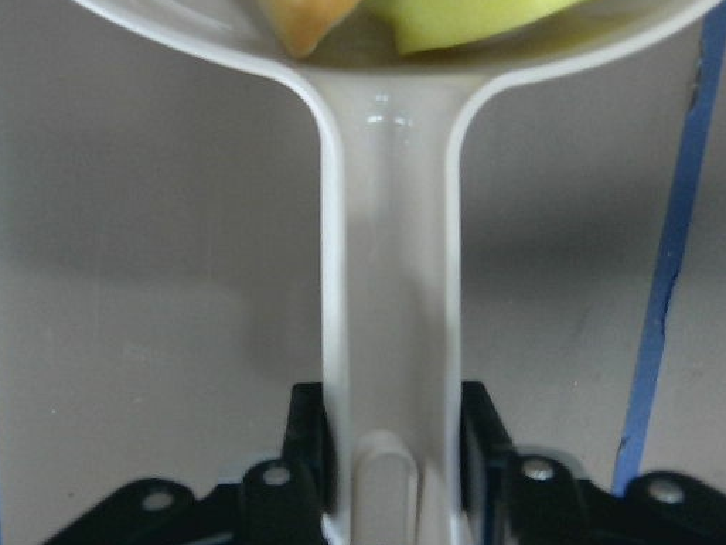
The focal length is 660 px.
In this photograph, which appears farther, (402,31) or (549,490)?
(402,31)

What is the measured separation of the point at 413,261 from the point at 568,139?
0.101 meters

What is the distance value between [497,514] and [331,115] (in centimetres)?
9.1

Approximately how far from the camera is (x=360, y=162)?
154mm

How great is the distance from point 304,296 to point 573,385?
107 millimetres

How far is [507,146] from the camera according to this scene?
22.3 cm

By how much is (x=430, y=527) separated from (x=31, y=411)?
0.147m

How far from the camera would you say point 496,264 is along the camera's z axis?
0.765 ft

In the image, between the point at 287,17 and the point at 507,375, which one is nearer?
the point at 287,17

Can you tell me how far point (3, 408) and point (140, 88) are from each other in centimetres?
11.7

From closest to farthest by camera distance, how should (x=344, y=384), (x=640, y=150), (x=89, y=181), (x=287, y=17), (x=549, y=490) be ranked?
1. (x=549, y=490)
2. (x=344, y=384)
3. (x=287, y=17)
4. (x=89, y=181)
5. (x=640, y=150)

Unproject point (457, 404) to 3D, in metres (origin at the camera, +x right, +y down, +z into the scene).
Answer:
(0.021, 0.029, 0.148)

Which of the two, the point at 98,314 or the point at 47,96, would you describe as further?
the point at 98,314

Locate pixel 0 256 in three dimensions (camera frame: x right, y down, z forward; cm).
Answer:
(-11.6, -0.5, 20.8)

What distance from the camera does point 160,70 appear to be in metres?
0.200

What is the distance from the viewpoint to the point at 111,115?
0.201 meters

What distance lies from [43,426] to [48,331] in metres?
0.035

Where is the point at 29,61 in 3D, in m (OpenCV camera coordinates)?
(-0.100, -0.063, 0.194)

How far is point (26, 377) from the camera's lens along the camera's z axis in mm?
219

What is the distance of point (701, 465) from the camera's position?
0.269 meters

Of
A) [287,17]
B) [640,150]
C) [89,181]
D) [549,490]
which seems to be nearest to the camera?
[549,490]

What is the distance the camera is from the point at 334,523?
0.146 m

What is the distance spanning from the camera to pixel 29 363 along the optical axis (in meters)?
0.218
